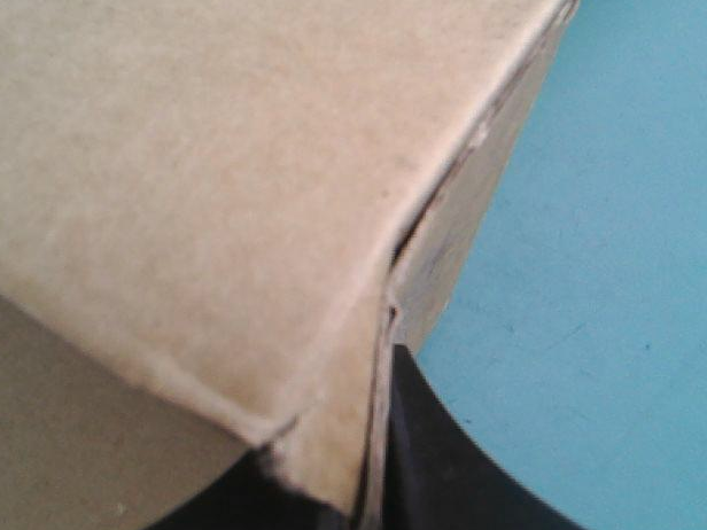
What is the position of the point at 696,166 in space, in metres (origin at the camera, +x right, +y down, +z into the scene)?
(0.207, -0.059, 0.342)

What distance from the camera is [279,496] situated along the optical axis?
69mm

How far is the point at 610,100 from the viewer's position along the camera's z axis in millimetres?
356

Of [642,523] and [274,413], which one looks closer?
[274,413]

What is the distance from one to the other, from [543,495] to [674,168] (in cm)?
20.6

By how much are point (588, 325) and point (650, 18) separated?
21.8cm

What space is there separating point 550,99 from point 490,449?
0.707 feet

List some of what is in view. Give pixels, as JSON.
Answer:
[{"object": "box", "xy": [220, 164]}]

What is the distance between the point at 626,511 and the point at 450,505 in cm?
27.2

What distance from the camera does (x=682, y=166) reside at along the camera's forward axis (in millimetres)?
342

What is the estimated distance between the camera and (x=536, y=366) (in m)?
0.31

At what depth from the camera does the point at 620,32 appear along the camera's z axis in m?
0.37

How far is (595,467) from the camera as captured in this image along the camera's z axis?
29.6cm

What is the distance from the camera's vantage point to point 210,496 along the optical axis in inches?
2.73

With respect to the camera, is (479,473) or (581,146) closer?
(479,473)

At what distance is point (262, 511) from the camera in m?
0.07

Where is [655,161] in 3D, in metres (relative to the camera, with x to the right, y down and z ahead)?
(0.183, -0.063, 0.343)
